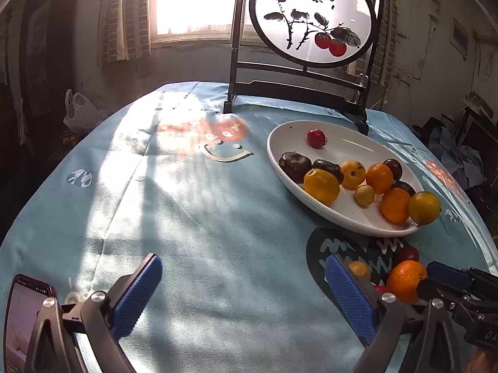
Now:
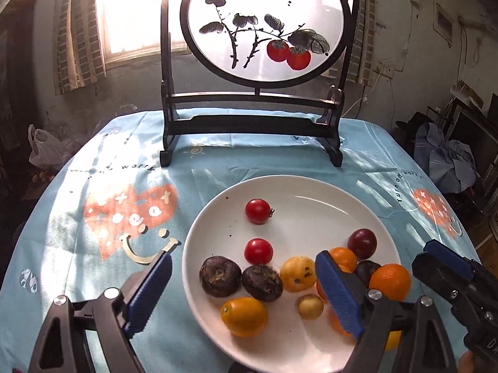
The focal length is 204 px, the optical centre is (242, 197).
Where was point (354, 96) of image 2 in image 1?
[376, 96]
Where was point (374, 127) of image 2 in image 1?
[392, 118]
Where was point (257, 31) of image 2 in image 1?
[308, 24]
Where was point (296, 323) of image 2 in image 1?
[355, 208]
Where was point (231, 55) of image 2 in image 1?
[287, 39]
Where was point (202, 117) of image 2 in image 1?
[259, 82]
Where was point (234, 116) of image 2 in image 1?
[285, 86]
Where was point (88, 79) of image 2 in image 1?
[133, 55]
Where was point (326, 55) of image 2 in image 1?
[358, 48]
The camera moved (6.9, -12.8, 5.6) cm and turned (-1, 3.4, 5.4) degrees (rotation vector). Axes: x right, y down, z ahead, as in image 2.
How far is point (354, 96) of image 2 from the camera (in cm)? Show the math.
In image 1: (376, 96)
Lens distortion: too large to triangulate
Depth ≈ 88.4 cm
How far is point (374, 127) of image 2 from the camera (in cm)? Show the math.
In image 1: (392, 118)
Lens distortion: too large to triangulate
Depth ≈ 53.9 cm
